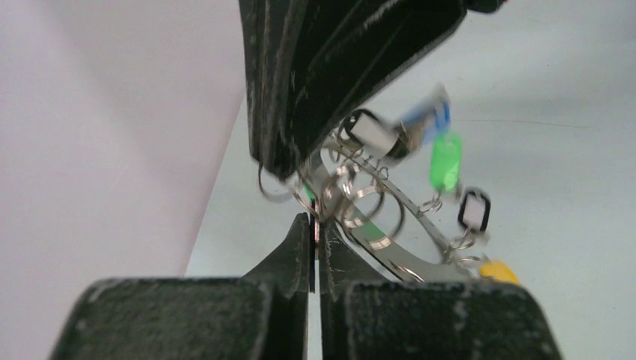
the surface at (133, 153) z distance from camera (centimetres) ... 58.4
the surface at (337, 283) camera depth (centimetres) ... 7.4
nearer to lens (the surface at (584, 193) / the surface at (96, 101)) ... surface at (584, 193)
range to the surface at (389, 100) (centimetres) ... 47.5
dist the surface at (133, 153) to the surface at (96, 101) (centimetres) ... 10.2
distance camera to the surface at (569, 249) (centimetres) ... 30.7
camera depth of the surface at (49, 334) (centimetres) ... 53.8
